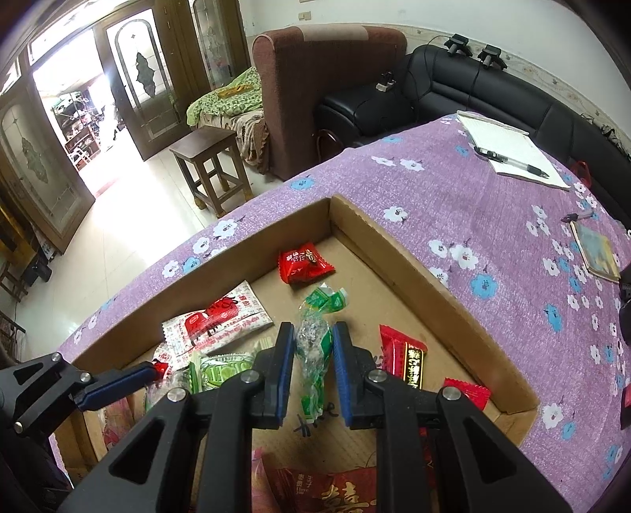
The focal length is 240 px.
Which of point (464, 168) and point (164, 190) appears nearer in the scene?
point (464, 168)

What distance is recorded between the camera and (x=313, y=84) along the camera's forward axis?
92.0 cm

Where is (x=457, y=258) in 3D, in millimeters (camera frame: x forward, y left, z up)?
(170, -115, 5)

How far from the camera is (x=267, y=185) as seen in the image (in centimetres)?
143.9

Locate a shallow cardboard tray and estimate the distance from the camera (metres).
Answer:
(434, 284), 0.122 metres

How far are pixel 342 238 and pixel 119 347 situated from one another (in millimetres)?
191

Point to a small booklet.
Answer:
(598, 253)

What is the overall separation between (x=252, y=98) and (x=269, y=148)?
1.843ft

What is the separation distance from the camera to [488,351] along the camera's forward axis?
0.100m

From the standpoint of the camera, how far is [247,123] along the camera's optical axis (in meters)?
1.221

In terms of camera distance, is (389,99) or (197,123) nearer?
(389,99)

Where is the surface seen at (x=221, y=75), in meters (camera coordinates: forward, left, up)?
(2.076, 1.099, 2.260)

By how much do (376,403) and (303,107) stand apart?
1237 millimetres

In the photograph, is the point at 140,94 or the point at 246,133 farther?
the point at 140,94

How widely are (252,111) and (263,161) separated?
0.387 m

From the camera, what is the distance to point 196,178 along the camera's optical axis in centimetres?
142.5

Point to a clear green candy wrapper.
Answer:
(314, 351)

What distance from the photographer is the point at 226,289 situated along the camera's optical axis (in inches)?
6.41

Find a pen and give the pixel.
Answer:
(513,158)

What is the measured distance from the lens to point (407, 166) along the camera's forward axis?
23.5 centimetres

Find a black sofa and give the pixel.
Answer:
(493, 95)

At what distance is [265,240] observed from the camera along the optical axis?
160mm
